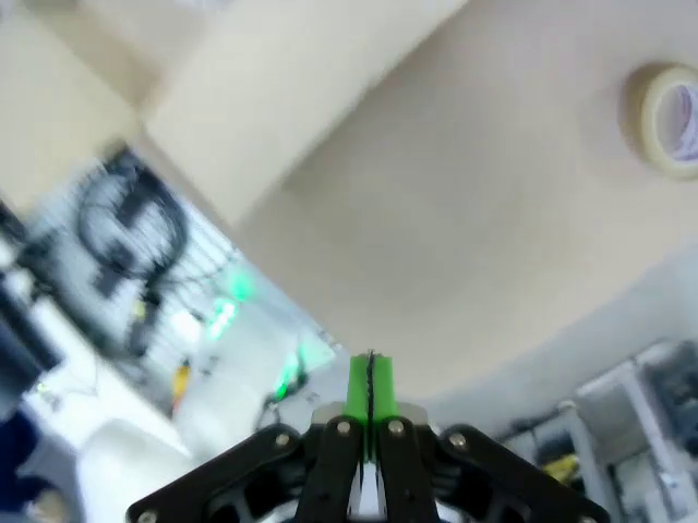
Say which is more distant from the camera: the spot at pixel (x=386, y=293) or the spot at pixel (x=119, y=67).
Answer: the spot at pixel (x=386, y=293)
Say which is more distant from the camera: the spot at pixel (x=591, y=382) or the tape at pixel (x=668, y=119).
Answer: the spot at pixel (x=591, y=382)
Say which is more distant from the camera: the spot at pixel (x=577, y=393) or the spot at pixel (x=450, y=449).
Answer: the spot at pixel (x=577, y=393)
